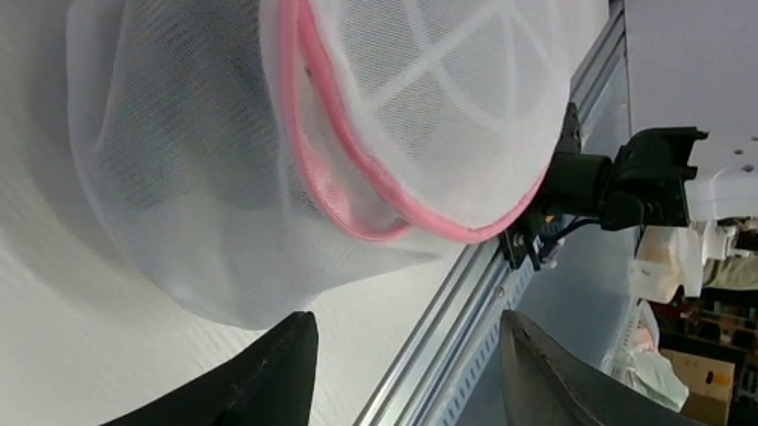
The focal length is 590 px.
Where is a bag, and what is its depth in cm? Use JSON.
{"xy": [319, 76], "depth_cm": 14.8}
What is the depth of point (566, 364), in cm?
10.9
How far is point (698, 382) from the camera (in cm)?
382.6
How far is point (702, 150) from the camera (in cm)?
49.8
